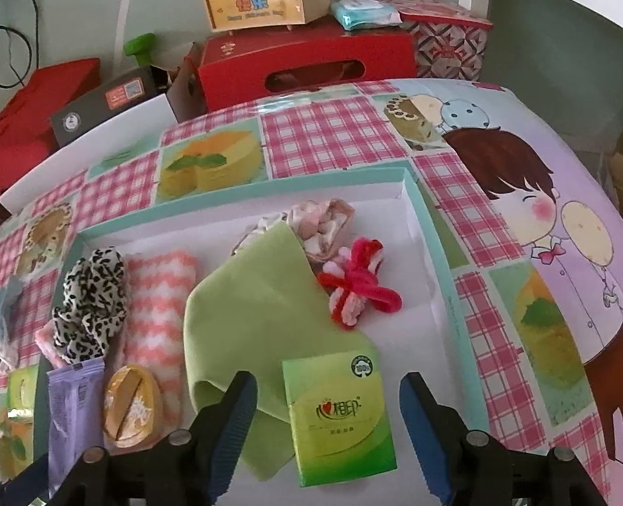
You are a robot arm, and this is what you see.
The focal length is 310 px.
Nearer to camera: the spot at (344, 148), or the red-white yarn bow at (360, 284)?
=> the red-white yarn bow at (360, 284)
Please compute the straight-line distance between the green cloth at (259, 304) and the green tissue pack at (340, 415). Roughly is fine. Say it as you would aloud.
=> seventy-two millimetres
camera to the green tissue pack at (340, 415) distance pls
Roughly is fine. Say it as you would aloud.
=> one hundred twenty-six millimetres
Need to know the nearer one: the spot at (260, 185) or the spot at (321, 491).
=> the spot at (321, 491)
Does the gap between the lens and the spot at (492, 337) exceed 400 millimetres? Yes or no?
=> no
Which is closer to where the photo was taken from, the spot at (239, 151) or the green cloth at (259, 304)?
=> the green cloth at (259, 304)
